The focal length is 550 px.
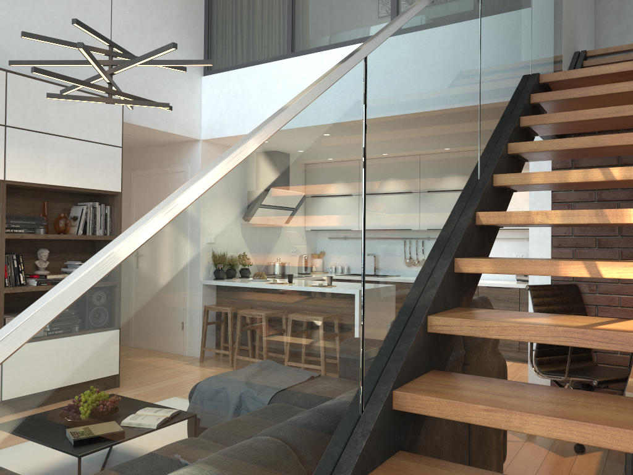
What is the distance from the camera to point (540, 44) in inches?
136

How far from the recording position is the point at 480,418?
135cm

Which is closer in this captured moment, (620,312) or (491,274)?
(620,312)

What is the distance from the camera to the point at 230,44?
233 inches

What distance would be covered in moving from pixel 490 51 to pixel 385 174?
1.28m

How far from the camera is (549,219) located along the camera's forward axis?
1977mm

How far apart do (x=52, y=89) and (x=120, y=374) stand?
13.4 feet

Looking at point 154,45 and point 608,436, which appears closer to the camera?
point 608,436

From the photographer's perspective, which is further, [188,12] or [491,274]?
[491,274]

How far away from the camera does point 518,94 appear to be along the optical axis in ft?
9.66

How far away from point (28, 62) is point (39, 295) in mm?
2246

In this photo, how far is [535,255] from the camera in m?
4.17

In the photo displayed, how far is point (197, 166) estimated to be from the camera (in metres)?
6.08

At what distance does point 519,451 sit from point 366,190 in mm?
2657

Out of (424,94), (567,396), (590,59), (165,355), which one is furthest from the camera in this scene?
(590,59)

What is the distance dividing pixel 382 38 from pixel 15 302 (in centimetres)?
394

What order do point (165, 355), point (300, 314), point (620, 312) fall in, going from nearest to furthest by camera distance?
point (165, 355), point (300, 314), point (620, 312)

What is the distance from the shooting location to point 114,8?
510cm

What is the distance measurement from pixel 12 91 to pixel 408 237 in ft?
11.6

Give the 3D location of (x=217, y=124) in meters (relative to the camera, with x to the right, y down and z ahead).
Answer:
(-1.07, -1.22, 5.93)

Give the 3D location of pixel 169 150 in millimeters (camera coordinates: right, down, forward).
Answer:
(-1702, -1003, 6328)

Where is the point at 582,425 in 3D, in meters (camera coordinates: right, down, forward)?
(0.59, 0.42, 1.23)

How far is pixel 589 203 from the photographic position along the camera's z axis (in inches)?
157
